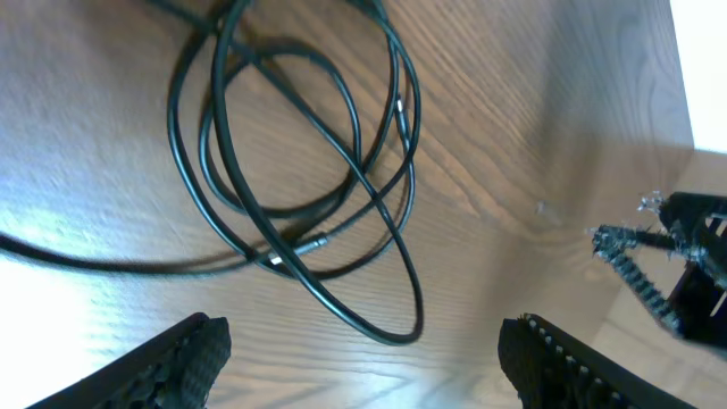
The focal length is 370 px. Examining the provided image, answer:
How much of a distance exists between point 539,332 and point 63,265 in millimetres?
190

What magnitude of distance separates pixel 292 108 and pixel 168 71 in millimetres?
62

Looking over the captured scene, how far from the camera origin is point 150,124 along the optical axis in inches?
6.44

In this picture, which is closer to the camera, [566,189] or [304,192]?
[304,192]

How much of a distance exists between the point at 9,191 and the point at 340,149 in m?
0.150

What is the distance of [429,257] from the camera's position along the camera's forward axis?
327mm

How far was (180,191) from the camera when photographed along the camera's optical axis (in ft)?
0.593

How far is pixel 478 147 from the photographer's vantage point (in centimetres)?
31.6

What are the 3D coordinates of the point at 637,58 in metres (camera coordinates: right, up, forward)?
(0.337, 0.182, 0.453)

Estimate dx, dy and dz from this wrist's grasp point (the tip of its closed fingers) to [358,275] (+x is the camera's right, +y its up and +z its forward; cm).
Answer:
(-0.5, -1.9, 18.3)

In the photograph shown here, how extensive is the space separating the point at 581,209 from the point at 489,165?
254mm

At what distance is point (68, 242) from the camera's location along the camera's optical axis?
160 millimetres

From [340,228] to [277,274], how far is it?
0.048 meters

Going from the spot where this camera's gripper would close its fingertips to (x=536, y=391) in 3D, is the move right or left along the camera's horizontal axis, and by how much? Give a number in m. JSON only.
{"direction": "right", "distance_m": 0.040}

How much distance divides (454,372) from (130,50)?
1.433 feet

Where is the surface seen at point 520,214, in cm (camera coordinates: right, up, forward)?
(16.8, -1.0, 40.1)

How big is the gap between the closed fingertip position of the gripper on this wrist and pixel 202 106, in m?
0.137

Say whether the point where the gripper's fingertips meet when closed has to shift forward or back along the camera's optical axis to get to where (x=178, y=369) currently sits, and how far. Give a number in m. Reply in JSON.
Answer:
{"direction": "back", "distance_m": 0.017}

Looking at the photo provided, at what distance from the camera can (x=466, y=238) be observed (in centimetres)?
35.1

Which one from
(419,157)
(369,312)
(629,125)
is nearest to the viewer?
(419,157)

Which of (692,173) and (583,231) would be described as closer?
(583,231)

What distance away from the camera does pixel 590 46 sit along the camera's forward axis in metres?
0.372

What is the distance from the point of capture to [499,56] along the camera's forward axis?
0.293 metres

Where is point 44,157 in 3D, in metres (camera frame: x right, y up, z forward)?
(-0.128, 0.019, 0.146)

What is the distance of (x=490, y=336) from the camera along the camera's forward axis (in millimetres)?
463

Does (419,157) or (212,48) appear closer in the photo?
(212,48)

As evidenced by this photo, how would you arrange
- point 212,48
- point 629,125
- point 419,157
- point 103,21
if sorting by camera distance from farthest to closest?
point 629,125
point 419,157
point 212,48
point 103,21
